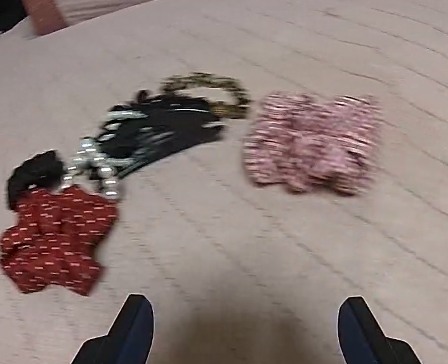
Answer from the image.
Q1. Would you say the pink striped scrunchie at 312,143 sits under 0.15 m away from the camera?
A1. No.

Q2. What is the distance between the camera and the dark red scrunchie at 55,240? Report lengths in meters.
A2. 0.23

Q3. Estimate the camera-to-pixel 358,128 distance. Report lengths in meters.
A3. 0.22

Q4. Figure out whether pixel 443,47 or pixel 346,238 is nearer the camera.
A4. pixel 346,238

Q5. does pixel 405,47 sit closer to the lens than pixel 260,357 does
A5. No.

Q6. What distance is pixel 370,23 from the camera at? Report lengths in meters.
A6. 0.33

